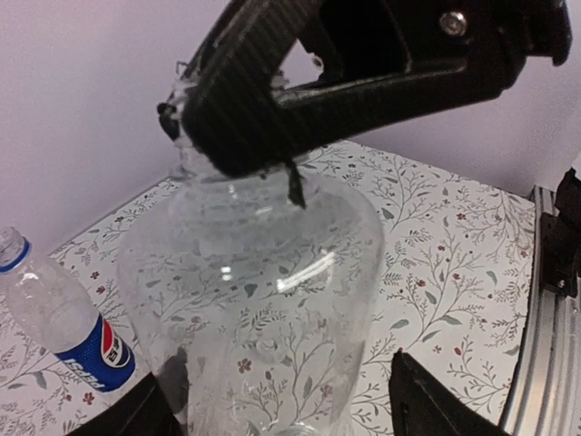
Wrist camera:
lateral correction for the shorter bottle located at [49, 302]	left
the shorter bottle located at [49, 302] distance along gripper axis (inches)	2.2
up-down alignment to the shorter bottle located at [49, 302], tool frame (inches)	1.4 down
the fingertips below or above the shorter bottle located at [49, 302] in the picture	below
